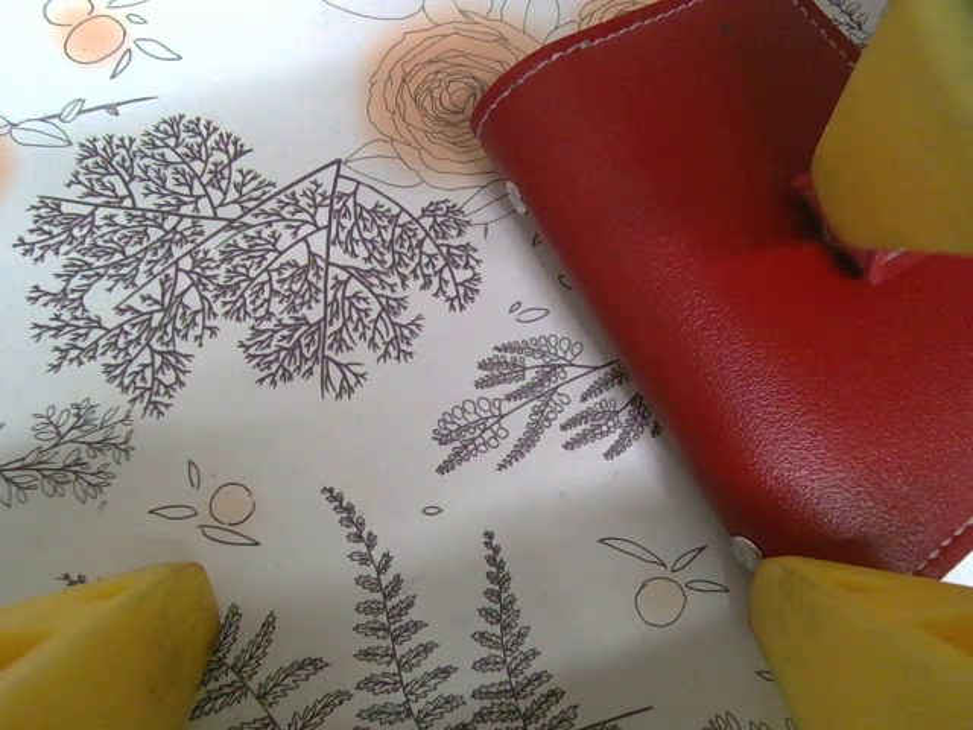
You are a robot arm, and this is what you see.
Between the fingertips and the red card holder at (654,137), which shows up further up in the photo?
The red card holder at (654,137).
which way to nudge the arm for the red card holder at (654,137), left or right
Right.
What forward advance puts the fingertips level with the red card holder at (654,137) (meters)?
0.039m.
